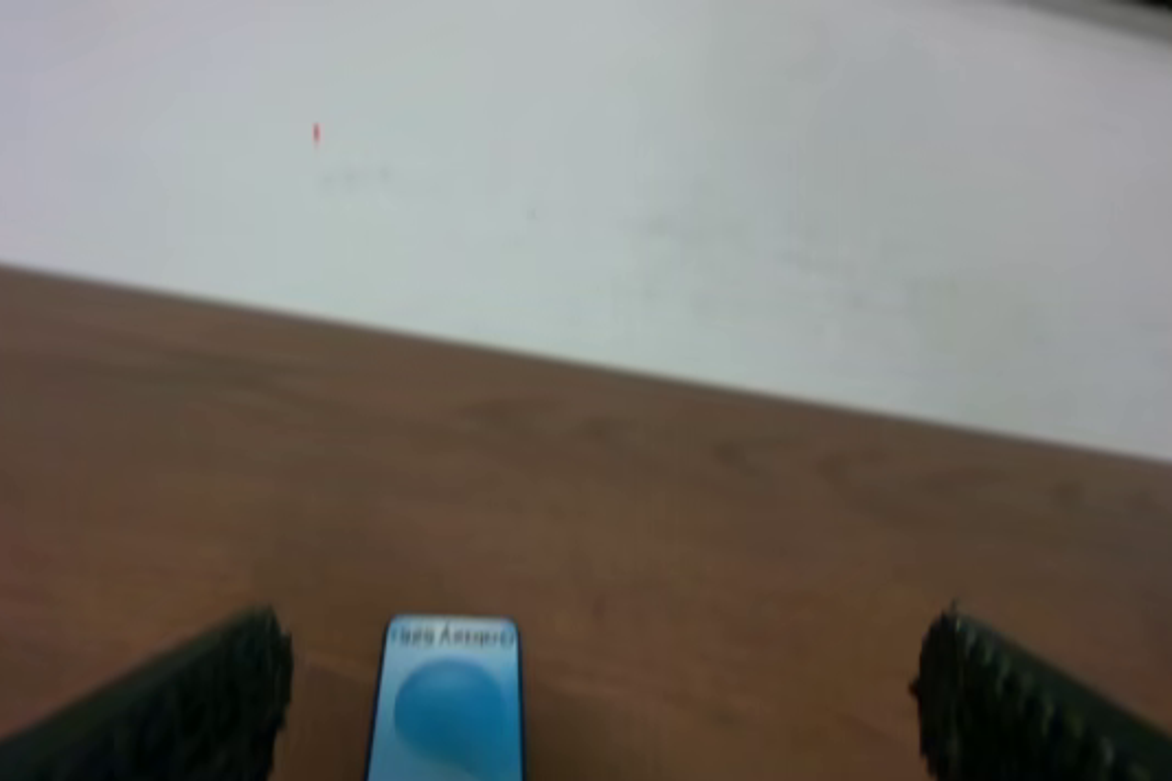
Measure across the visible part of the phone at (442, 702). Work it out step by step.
Real span ≈ 7.4 cm
Edges: (376, 702), (521, 702)
Span in pixels = 521 - 376 = 145 px
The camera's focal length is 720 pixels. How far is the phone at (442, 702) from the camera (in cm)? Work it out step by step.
Distance = focal length × real span / span in pixels = 720 × 7.4 / 145 = 36.7 cm
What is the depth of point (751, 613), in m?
0.469
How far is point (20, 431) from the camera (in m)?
0.465
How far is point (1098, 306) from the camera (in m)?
0.653
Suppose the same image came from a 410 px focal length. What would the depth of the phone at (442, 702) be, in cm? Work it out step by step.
Distance = focal length × real span / span in pixels = 410 × 7.4 / 145 = 20.9 cm
